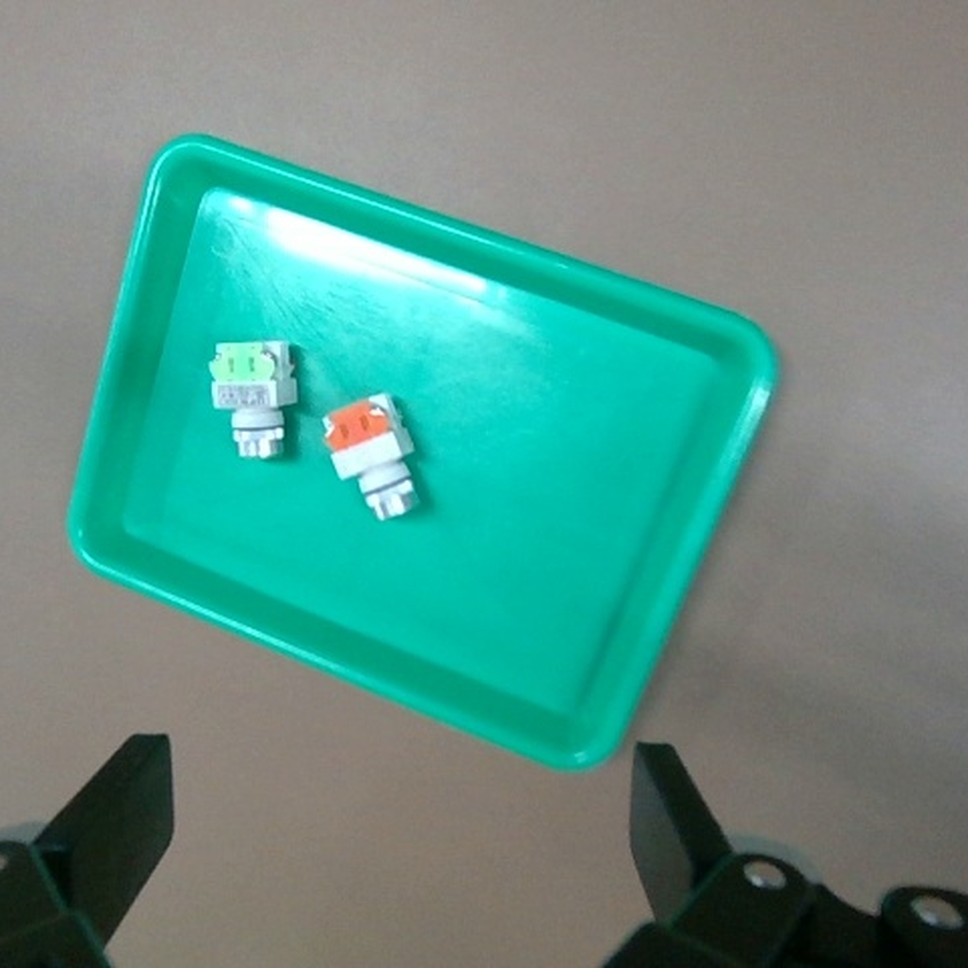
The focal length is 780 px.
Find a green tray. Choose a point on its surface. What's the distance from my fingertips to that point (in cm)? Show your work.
Where the fingertips would meet: pixel (403, 788), depth ≈ 16.4 cm
Green tray: pixel (581, 402), depth ≈ 40.8 cm
Ahead = object depth - fingertip depth = 40.8 - 16.4 = 24.4 cm
Right of the fingertips ≈ 7.8 cm
Down from the fingertips ≈ -10.9 cm
Total distance = sqrt(ahead^2 + right^2 + down^2) = sqrt(24.4^2 + 7.8^2 + (-10.9)^2) = 27.8 cm
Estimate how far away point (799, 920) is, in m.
0.10
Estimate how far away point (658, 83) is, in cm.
37.5
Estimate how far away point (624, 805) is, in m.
0.45
